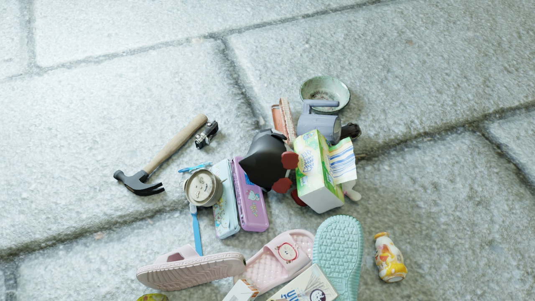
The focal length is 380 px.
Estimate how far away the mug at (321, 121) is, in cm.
107.4
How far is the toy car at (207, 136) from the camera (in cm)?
110.3
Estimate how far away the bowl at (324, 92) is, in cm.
119.8
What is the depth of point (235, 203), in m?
0.952
